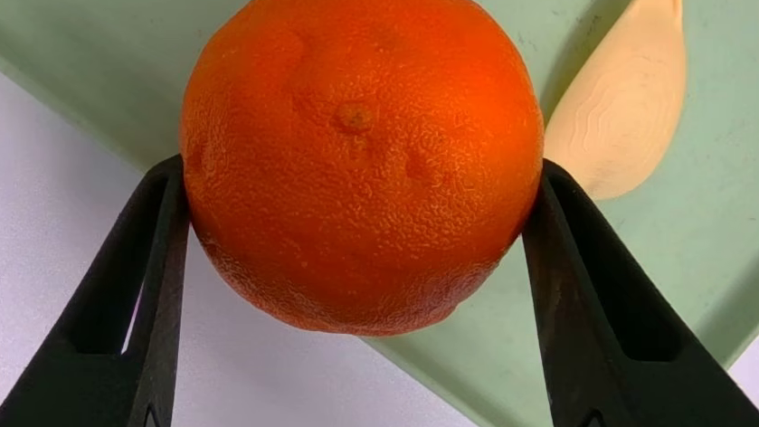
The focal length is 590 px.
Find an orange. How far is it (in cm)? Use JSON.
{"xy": [364, 122], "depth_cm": 9.1}
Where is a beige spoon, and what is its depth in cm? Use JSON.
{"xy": [617, 111], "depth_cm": 16.6}
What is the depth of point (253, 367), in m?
0.176
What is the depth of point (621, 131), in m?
0.168
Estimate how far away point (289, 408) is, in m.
0.180
